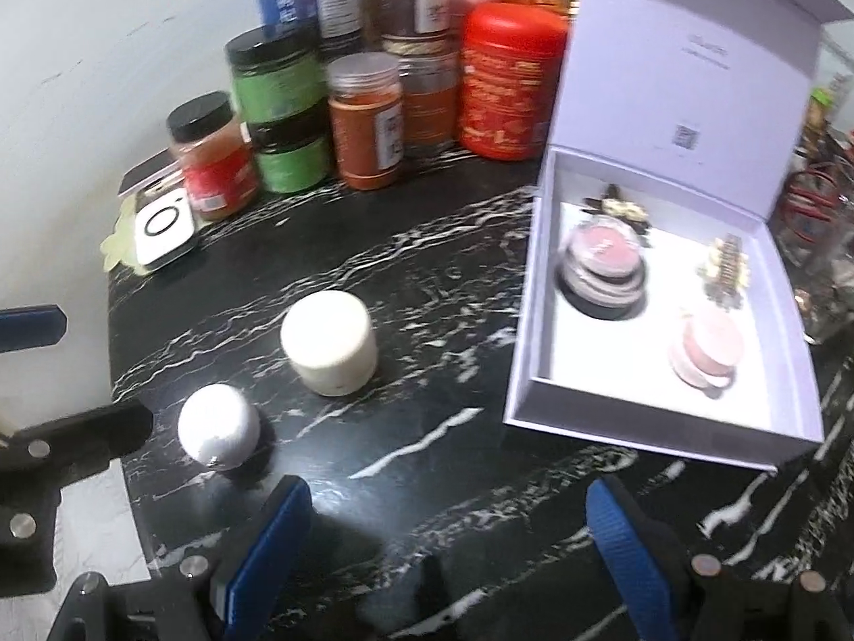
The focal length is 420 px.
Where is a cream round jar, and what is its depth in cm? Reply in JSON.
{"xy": [329, 342], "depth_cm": 22.5}
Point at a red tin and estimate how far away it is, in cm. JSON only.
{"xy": [510, 80], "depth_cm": 30.0}
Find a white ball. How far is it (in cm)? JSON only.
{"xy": [219, 424], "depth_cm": 21.0}
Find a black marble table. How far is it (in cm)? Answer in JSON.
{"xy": [424, 276], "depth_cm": 31.1}
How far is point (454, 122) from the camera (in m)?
0.372
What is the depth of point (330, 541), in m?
0.219
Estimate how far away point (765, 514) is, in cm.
22.9
